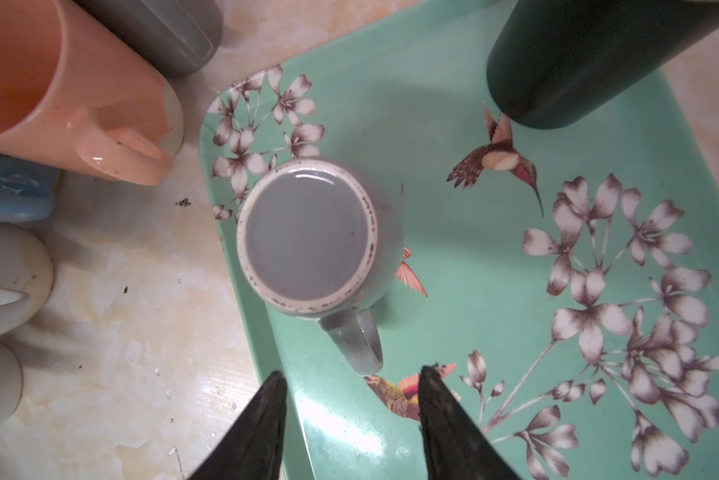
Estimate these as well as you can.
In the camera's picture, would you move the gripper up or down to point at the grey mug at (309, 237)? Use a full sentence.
Per the wrist feed, pointing the jaws at the grey mug at (309, 237) needs a move up.
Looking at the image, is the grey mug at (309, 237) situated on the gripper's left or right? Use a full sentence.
In this image, the grey mug at (309, 237) sits on the gripper's left.
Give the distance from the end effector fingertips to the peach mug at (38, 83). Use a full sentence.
The peach mug at (38, 83) sits 27.2 cm from the gripper's fingertips.
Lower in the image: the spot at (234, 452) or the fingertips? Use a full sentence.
In the image, the spot at (234, 452) appears lower than the fingertips.
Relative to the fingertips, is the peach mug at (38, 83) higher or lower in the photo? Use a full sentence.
In the photo, the peach mug at (38, 83) appears higher than the fingertips.
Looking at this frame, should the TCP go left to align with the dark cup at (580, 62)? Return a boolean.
false
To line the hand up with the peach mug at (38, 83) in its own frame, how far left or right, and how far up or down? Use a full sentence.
To center the peach mug at (38, 83) on the tool axis, the gripper moves 21.1 cm left and 8.7 cm up.
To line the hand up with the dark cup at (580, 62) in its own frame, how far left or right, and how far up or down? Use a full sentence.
To center the dark cup at (580, 62) on the tool axis, the gripper moves 11.5 cm right and 9.6 cm up.
